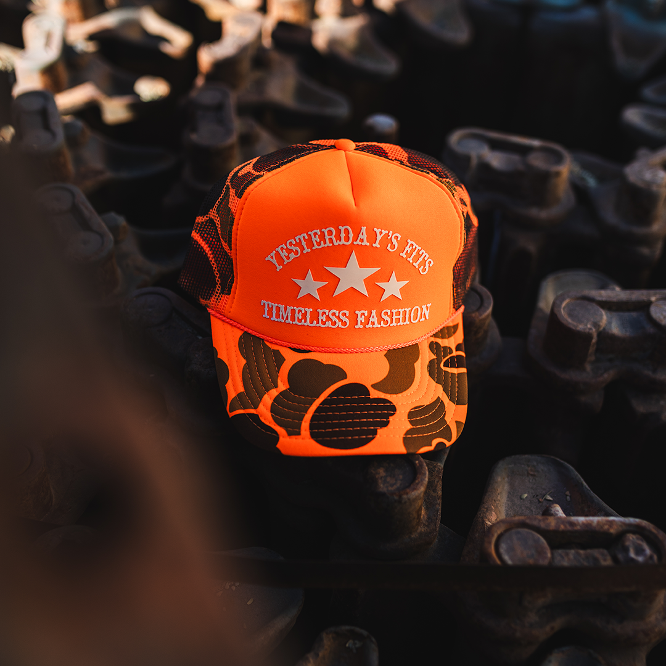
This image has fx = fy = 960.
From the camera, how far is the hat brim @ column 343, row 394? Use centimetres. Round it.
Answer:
63 cm
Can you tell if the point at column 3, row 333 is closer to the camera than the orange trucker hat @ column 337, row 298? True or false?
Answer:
false
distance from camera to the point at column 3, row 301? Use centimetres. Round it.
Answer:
76 cm
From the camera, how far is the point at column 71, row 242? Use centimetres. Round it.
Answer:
74 cm
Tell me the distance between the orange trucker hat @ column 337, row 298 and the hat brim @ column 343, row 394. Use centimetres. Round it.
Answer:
6 cm
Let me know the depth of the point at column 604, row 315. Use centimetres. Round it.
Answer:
71 cm
